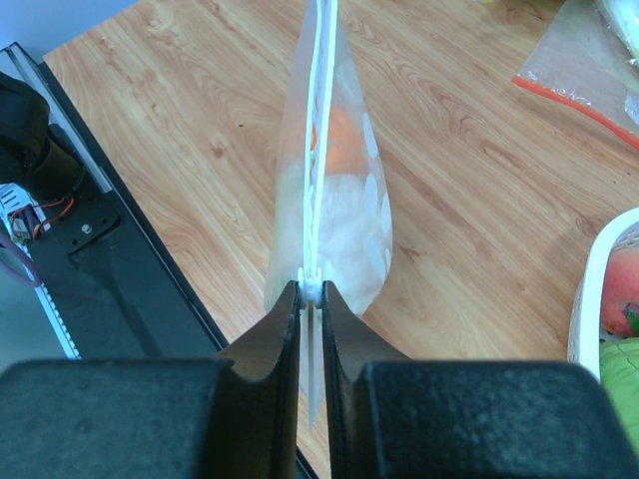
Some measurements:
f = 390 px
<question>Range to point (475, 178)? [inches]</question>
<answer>16.9 inches</answer>
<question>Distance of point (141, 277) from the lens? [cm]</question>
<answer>42.2 centimeters</answer>
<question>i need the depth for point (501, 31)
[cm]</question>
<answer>51.0 centimeters</answer>
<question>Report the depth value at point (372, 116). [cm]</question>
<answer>47.9 centimeters</answer>
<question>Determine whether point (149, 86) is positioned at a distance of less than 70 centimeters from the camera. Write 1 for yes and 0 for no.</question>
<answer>1</answer>
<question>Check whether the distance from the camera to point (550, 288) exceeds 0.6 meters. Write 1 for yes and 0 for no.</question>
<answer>0</answer>
